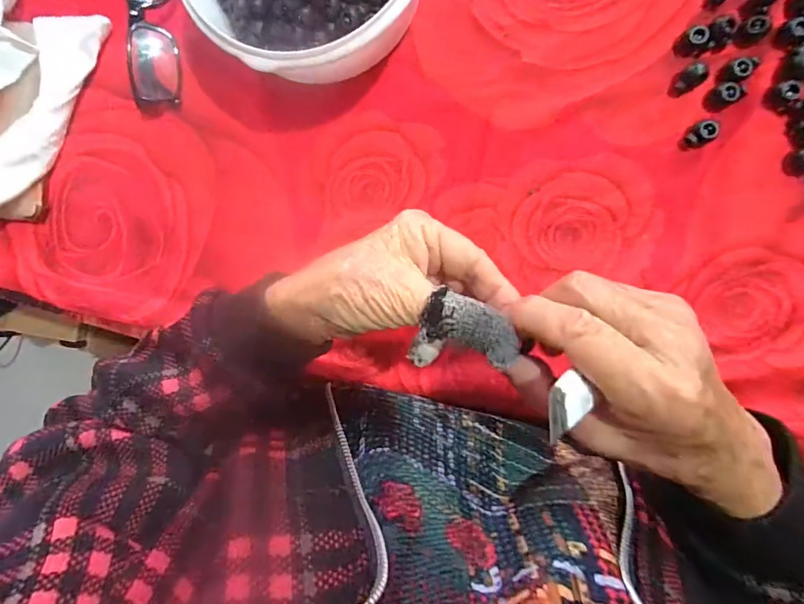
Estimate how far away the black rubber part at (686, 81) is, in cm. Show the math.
Endpoints: (668, 92), (708, 65)
Actual size ≈ 3.2 cm
Size in the image = sqrt((708 - 668)^2 + (92 - 65)^2) = 48 px
Focal length ≈ 450 px
Distance from the camera = focal length * actual size / size in the image = 450 * 3.2 / 48 = 30.0 cm
